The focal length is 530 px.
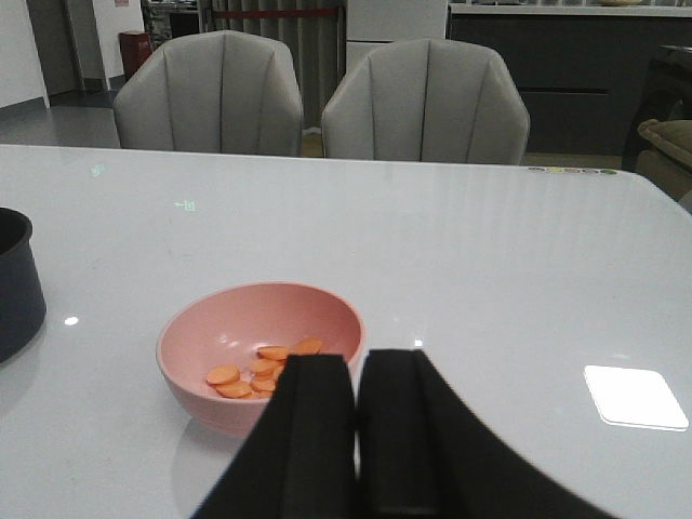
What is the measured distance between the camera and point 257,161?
0.906m

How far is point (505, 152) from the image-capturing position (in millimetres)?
1143

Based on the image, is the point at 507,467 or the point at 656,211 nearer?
the point at 507,467

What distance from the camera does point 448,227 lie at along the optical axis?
65.6cm

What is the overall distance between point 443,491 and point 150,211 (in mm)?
693

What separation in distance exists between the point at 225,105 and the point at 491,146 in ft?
2.109

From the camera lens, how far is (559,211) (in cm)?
70.1

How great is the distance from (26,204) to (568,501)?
32.02 inches

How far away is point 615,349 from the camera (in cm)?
43.4

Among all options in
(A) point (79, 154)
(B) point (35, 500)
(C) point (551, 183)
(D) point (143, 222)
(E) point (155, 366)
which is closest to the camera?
(B) point (35, 500)

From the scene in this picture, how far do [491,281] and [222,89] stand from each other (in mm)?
986

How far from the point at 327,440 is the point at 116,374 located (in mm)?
371

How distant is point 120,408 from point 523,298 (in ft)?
1.173

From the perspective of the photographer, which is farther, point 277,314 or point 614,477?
point 277,314

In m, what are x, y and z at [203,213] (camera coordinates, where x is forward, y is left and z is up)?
(0.697, 0.193, 0.045)

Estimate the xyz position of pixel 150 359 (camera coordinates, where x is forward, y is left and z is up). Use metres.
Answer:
(0.423, 0.158, -0.088)

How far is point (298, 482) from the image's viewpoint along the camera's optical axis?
0.249 ft

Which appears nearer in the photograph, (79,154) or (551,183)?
(551,183)

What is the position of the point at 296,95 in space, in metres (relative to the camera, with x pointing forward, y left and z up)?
(1.214, 0.123, 0.349)

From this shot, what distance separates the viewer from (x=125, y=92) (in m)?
1.223

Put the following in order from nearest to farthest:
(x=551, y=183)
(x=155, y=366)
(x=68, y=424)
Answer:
(x=68, y=424), (x=155, y=366), (x=551, y=183)

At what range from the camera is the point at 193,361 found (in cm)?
38.4

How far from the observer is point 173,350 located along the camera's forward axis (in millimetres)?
367
